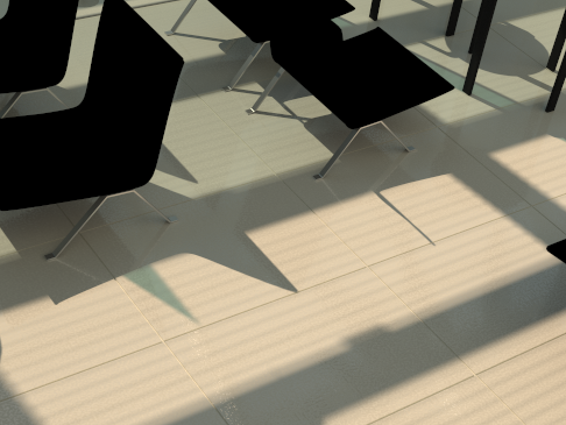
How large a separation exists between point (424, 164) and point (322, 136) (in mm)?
597

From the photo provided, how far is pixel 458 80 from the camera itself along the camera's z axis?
256 inches

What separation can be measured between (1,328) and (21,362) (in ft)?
0.72

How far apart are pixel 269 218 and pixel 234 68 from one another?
1.43 metres

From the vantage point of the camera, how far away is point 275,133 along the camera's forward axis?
5.81 meters

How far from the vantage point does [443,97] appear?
634 cm

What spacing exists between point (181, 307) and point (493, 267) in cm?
161

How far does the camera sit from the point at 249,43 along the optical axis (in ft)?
21.5

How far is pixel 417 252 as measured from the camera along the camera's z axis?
5.13 meters

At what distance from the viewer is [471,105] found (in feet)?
20.7

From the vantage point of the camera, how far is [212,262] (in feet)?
16.0

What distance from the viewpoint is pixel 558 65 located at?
682 cm

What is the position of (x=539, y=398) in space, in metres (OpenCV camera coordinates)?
(1.14, 0.82, 4.41)

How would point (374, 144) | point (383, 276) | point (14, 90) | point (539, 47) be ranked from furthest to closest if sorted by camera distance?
point (539, 47) → point (374, 144) → point (14, 90) → point (383, 276)

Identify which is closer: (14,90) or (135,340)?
(135,340)

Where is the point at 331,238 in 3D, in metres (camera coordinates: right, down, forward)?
(0.24, 0.13, 5.14)

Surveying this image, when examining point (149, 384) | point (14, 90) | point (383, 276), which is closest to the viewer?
point (149, 384)

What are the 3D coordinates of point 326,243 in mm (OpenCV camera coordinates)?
(219, 160, 5098)

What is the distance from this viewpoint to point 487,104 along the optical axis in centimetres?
634

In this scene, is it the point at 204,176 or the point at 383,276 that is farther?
the point at 204,176

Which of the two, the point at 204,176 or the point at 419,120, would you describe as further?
the point at 419,120

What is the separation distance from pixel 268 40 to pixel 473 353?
237 cm

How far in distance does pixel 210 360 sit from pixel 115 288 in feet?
2.00
